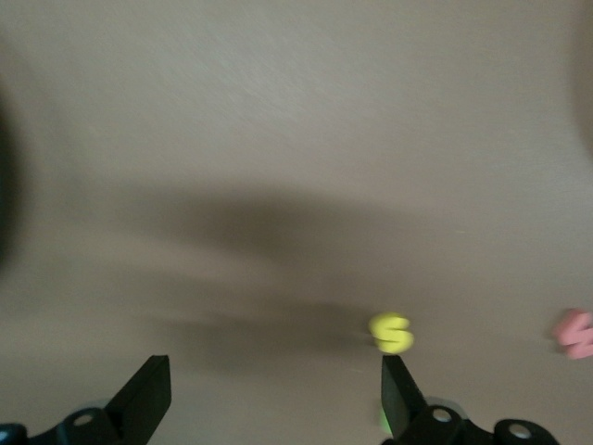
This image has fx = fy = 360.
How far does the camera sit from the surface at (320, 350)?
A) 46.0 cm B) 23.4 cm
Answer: B)
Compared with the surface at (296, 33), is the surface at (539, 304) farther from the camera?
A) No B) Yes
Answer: B)
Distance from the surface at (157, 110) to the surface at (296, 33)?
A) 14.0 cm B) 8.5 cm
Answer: B)
